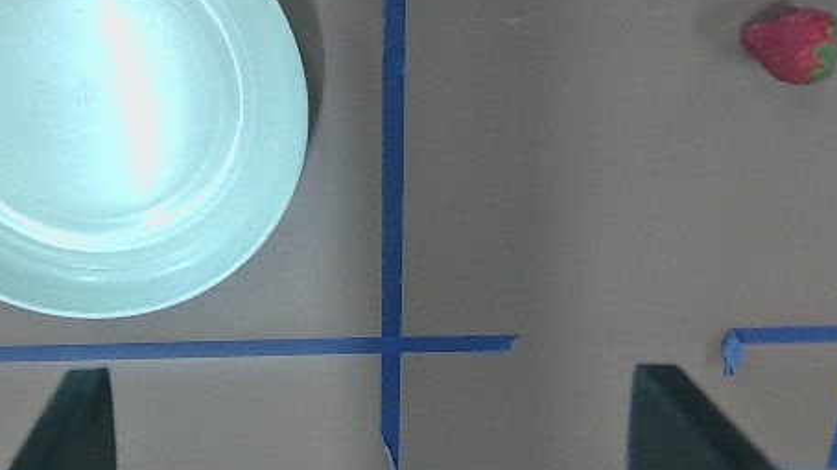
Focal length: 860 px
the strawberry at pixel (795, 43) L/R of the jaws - Right.
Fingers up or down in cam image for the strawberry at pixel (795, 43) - Up.
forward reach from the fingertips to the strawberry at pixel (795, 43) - 20.1 cm.
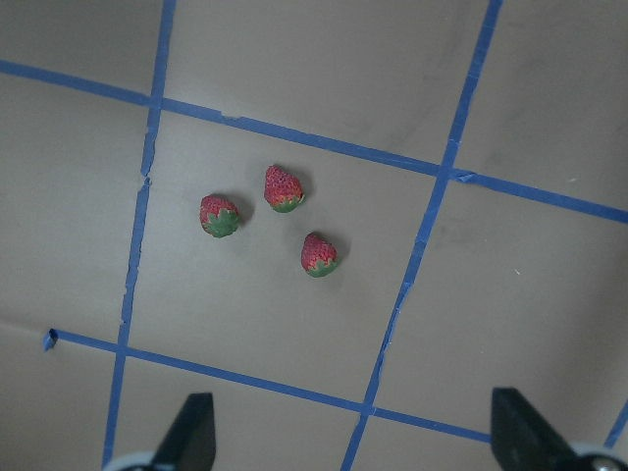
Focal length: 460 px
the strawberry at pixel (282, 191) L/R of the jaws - Left.
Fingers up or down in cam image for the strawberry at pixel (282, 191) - Up.
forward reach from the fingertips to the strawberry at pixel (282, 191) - 20.6 cm.
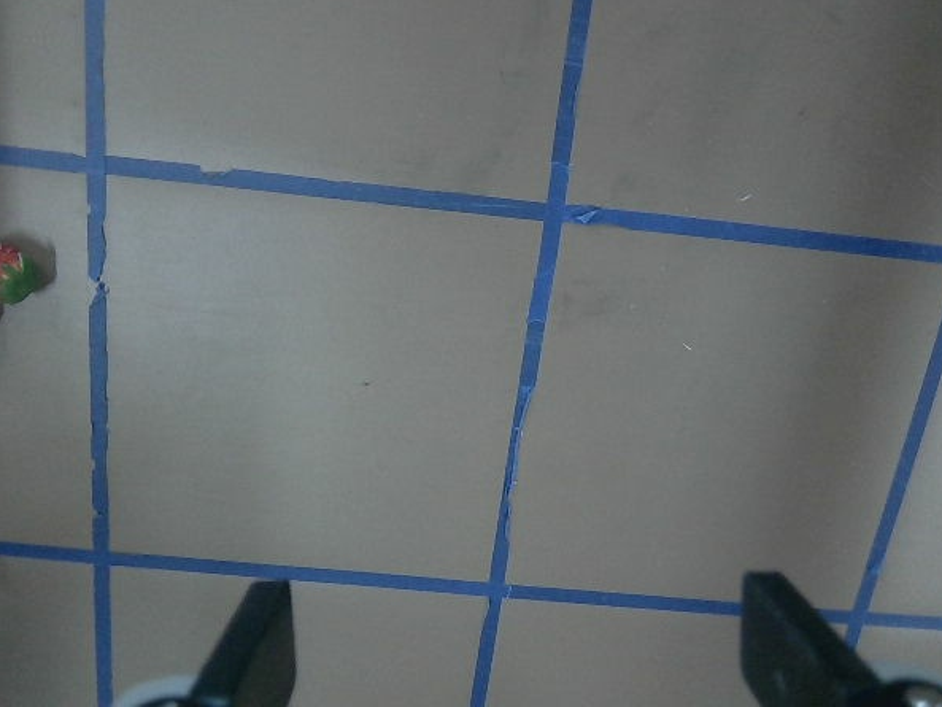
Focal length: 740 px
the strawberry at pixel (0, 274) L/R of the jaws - Left.
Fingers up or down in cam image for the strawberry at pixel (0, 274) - Up.
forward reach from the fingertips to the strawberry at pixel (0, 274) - 21.8 cm.
